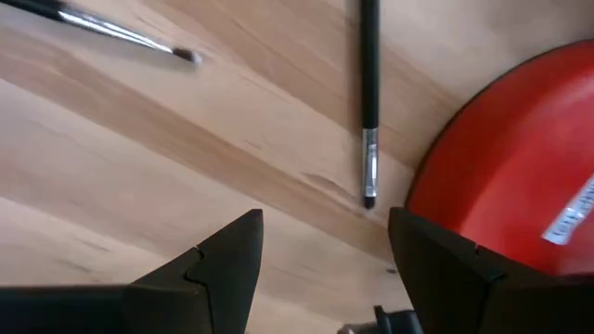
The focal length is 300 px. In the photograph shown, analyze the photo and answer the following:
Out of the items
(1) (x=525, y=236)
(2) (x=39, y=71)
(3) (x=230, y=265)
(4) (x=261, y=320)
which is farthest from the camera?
(4) (x=261, y=320)

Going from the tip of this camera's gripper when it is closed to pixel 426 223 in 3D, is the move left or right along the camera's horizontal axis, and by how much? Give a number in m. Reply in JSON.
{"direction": "right", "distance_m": 0.026}

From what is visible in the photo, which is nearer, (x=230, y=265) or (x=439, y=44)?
(x=230, y=265)

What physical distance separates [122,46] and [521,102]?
13.9 centimetres

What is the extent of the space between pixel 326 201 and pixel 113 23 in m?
0.101

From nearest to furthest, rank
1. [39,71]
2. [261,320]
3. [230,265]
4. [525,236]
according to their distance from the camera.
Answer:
[230,265] → [39,71] → [525,236] → [261,320]

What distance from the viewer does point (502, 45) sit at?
0.387 feet

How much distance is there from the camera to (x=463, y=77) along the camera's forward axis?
120mm

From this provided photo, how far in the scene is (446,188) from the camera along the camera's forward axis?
0.118 meters

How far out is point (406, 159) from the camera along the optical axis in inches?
5.16

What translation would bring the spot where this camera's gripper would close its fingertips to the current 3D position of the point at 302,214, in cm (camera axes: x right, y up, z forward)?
(-1.1, -0.2, 2.5)

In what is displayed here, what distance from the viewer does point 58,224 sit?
118 mm

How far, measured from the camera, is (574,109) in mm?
105

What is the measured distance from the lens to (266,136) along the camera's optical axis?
0.118 meters

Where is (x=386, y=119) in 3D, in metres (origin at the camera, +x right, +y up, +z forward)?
(0.034, 0.020, 0.122)

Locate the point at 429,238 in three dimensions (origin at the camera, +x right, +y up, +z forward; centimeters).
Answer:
(3.3, -1.8, 7.8)

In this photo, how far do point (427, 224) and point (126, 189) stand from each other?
0.110m

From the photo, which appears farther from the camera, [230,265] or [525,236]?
[525,236]

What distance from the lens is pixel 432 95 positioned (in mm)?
121

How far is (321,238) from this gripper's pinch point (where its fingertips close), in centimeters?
3.5

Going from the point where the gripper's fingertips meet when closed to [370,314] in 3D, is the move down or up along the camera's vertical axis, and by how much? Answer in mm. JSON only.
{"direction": "down", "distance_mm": 62}

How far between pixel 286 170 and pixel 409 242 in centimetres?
5.7

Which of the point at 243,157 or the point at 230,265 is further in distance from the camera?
the point at 243,157

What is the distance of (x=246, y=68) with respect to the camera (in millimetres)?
107

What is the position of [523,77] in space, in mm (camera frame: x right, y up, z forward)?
(82, 34, 111)

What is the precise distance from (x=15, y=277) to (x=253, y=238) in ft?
0.375

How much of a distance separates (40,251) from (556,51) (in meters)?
0.220
